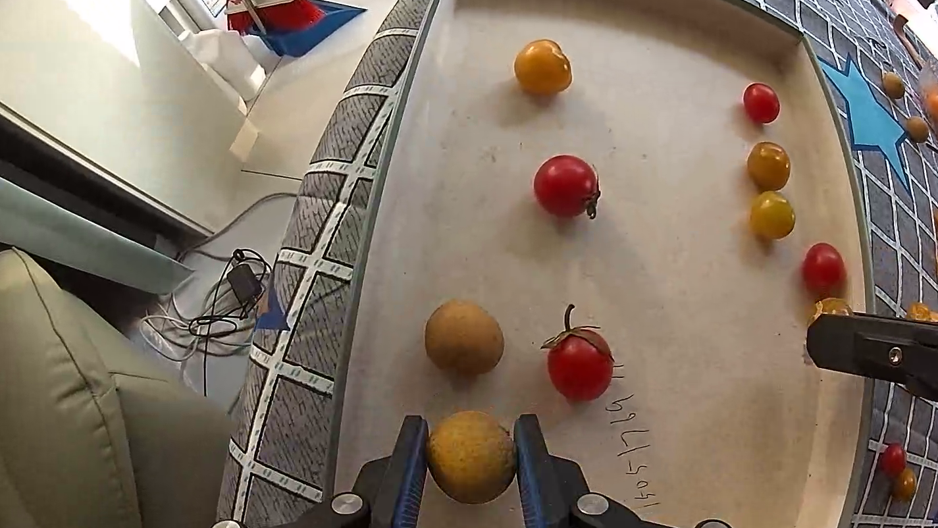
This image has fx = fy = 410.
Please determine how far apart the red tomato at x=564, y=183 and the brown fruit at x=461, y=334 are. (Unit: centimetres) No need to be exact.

approximately 6 cm

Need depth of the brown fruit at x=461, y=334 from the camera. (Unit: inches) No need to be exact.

approximately 5 in

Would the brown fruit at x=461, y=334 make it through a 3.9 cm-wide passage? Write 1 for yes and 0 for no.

1

